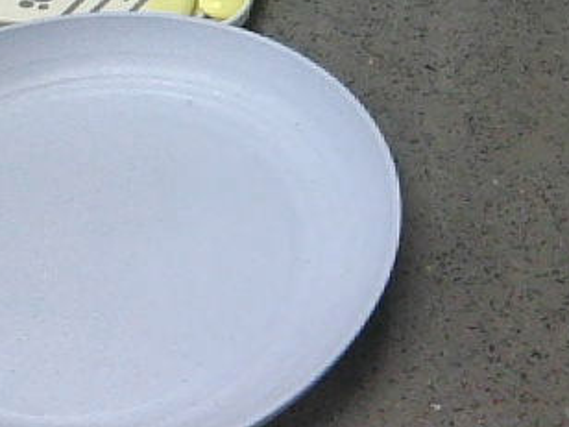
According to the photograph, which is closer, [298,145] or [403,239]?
[403,239]

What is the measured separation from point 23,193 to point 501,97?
8.30 inches

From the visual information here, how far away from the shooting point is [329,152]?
0.366 meters

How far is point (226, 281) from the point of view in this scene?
338 mm

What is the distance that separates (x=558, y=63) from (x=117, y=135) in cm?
20.5

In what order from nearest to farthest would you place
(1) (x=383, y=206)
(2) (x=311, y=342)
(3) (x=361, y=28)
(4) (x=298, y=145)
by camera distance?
(2) (x=311, y=342) → (1) (x=383, y=206) → (4) (x=298, y=145) → (3) (x=361, y=28)

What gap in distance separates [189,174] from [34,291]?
0.079 metres

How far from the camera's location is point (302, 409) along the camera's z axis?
0.300 metres

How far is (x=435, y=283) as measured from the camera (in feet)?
1.104

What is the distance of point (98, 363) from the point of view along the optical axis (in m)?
0.316

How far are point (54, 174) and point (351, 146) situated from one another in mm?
124

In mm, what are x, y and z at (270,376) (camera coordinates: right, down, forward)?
(-5, 54, 300)

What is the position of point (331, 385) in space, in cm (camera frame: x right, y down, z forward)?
(1.6, 5.9, 30.7)

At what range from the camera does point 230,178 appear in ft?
1.229

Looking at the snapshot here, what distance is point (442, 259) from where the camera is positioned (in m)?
0.344

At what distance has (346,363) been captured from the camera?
1.028 ft

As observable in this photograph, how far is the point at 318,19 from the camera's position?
1.490 ft

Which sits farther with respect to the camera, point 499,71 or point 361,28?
point 361,28

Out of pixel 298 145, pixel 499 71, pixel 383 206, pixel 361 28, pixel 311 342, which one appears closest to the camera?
pixel 311 342

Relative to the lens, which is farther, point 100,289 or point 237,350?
point 100,289

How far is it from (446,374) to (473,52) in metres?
0.183

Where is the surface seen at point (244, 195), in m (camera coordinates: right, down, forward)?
(-0.016, -0.007, 0.368)

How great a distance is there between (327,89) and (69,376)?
0.153 m
